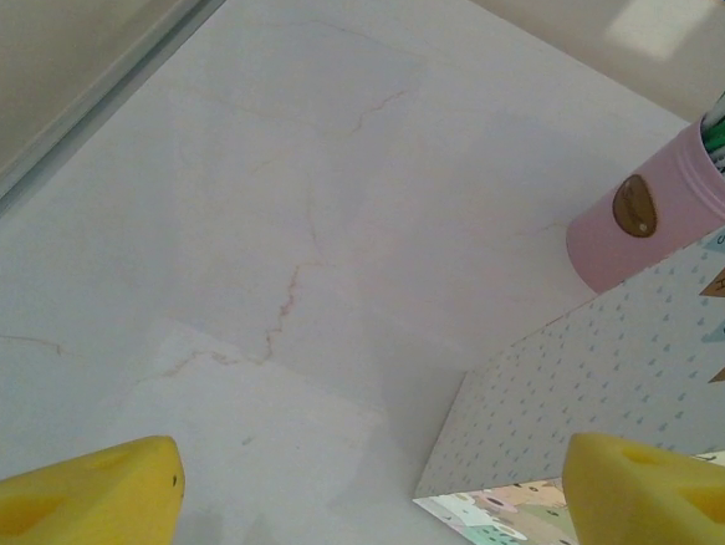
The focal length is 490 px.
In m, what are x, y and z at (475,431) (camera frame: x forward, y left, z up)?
(0.297, -0.069, -0.097)

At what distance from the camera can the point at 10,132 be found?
1.245 ft

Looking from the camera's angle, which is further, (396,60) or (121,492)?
(396,60)

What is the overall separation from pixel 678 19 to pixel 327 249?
53.4 centimetres

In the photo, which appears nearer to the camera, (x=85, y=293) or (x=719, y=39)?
(x=85, y=293)

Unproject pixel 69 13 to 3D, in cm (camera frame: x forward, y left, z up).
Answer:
(38.9, 23.4, 20.7)

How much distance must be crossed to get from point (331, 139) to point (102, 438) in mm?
305

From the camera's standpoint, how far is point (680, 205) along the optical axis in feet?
1.218

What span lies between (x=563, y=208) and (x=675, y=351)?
0.348 metres

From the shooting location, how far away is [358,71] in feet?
1.674

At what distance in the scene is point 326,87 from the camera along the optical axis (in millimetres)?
486

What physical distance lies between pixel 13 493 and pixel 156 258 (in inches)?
12.06

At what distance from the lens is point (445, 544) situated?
1.066 feet

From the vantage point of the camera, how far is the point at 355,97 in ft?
1.608

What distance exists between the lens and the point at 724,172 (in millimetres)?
344

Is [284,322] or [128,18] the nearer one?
[284,322]

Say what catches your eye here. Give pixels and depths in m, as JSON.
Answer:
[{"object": "patterned paper bag", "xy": [588, 402], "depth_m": 0.212}]

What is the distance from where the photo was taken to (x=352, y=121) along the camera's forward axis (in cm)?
47.5
